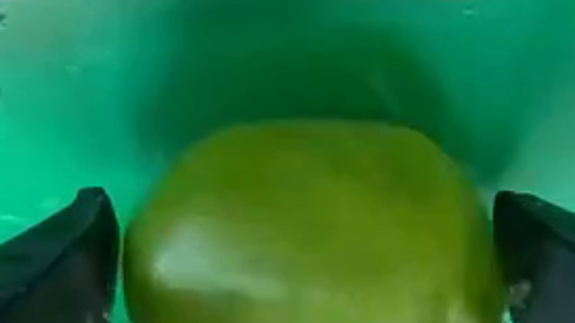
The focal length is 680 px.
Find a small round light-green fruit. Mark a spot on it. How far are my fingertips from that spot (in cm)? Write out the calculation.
Where the fingertips would meet: pixel (310, 221), depth ≈ 11.0 cm
Small round light-green fruit: pixel (309, 284), depth ≈ 8.9 cm
Forward = object depth - fingertip depth = 8.9 - 11.0 = -2.1 cm
Right of the fingertips ≈ -0.2 cm
Down from the fingertips ≈ 0.5 cm
Distance = √(forward² + right² + down²) = √((-2.1)² + (-0.2)² + 0.5²) = 2.2 cm
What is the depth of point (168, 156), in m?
0.113
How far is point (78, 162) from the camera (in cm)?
11.6
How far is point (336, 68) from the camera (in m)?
0.098
